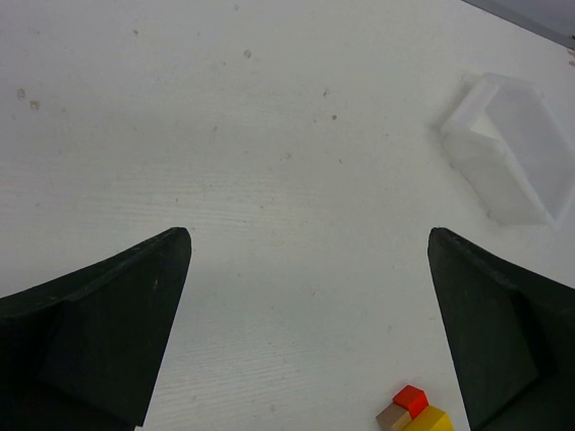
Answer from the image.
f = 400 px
Input: To find the red block at (412, 397) in a copy of this photo rotated 180 degrees, should you look on the left or right?
Output: Left
Input: Gripper shoves the red block at (412, 397) sideways, camera view: which way does it go, left or right?
Output: Right
